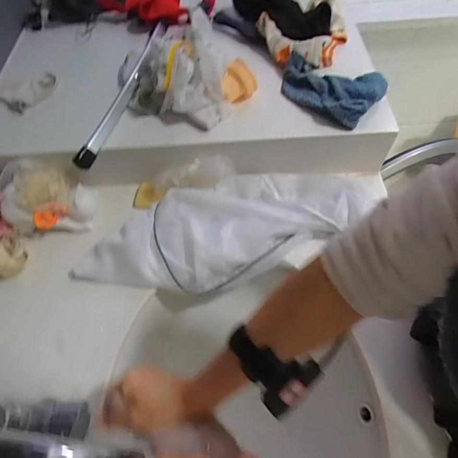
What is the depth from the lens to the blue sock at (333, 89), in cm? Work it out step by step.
Edges: (283, 70), (386, 94)
Actual size across the view ~ 17.5 cm
Size in pixels = sqrt((386 - 283)**2 + (94 - 70)**2) = 106 px
Focal length ~ 320 px
Distance from the camera = focal length * actual size / size in pixels = 320 * 17.5 / 106 = 52.8 cm
